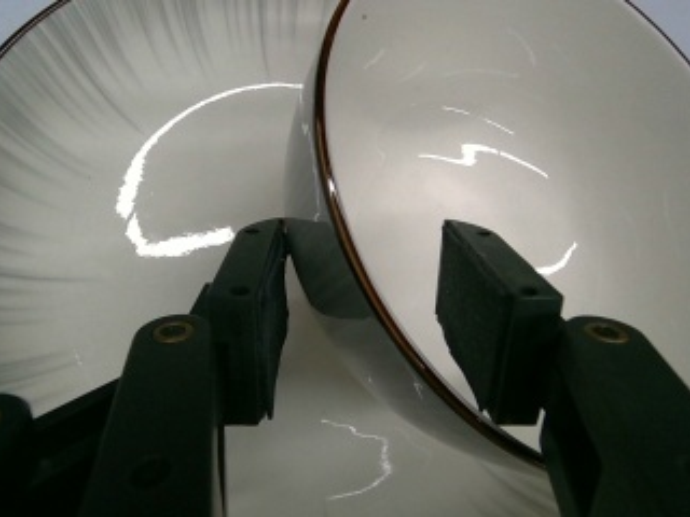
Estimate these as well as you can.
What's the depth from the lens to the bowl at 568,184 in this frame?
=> about 13.6 cm
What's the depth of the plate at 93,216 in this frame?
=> about 11.9 cm
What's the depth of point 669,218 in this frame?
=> about 12.2 cm
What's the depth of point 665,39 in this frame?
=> about 11.7 cm
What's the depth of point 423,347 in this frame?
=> about 14.3 cm
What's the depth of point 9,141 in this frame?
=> about 10.4 cm
